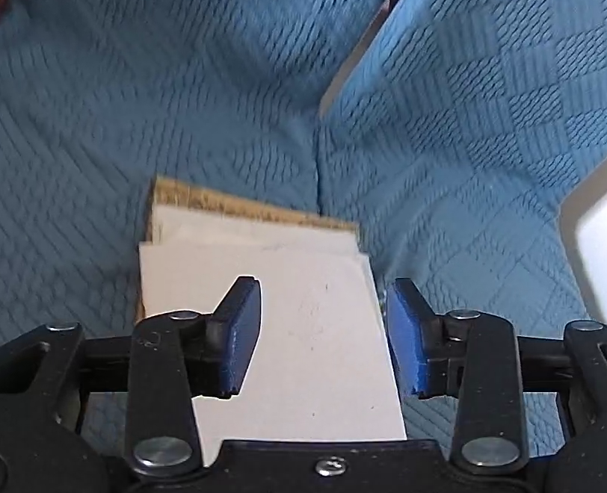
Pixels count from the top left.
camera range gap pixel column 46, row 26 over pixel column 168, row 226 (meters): 0.091
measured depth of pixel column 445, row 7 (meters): 0.476
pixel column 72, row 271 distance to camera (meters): 0.393
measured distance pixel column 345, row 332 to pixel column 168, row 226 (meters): 0.153
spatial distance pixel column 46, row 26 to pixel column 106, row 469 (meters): 0.543
